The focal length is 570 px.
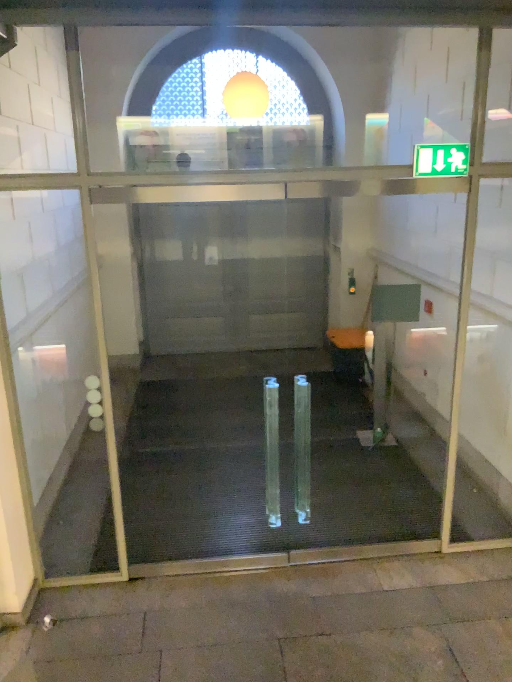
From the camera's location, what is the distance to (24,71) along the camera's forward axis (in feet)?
15.4

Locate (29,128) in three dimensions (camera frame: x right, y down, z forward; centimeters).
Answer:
(-189, -172, 479)

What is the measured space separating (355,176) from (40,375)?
3.11 metres

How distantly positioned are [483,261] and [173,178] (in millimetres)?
2377

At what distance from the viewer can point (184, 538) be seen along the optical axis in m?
4.76

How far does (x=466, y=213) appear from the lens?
3924mm

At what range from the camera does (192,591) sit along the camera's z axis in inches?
165

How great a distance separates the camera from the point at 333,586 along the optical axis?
13.8ft

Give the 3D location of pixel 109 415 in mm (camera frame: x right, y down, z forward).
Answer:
(-1005, 567, 3951)

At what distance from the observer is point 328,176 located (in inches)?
150

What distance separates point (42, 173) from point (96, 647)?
307 centimetres

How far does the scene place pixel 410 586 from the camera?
13.7 feet

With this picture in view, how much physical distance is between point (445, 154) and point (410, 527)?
3017 mm

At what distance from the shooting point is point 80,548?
457cm

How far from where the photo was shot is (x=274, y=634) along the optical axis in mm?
3787

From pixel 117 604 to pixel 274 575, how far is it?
3.81 ft

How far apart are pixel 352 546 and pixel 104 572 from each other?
196 centimetres

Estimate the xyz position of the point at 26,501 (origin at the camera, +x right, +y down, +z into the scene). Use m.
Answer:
(-1.60, 1.18, 4.02)
